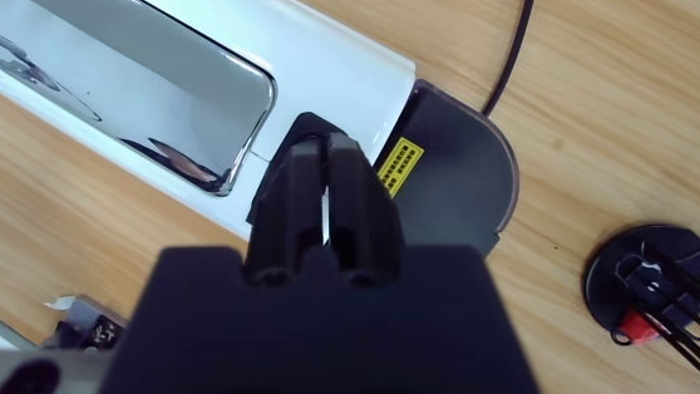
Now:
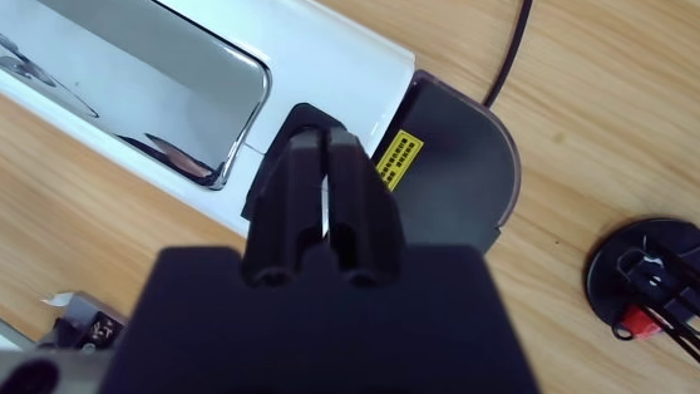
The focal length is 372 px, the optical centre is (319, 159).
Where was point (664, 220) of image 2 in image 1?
[662, 226]
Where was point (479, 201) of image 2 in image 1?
[479, 207]
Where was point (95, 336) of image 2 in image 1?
[98, 340]
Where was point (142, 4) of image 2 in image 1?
[149, 14]
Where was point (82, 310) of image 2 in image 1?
[84, 313]
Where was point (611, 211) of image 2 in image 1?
[609, 217]
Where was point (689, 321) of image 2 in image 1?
[687, 327]
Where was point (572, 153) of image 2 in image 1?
[571, 160]
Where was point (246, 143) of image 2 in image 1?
[252, 151]
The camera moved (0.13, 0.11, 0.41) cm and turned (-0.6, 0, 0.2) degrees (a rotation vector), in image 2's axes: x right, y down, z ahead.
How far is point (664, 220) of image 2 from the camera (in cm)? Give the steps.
In image 1: (662, 226)
Lens distortion: small
Corrected for the turn = (662, 226) rotated by (0.6, 0, -0.2) degrees = (662, 221)
Shift in x = 662 − 664 = -2 px, too small to triangulate
Depth by eye ≈ 30.6 cm
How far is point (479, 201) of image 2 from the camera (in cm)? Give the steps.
In image 1: (479, 207)
Lens distortion: small
Corrected for the turn = (479, 207) rotated by (0.6, 0, -0.2) degrees = (479, 202)
Shift in y = 202 − 201 = 1 px, too small to triangulate
Depth by eye ≈ 16.8 cm
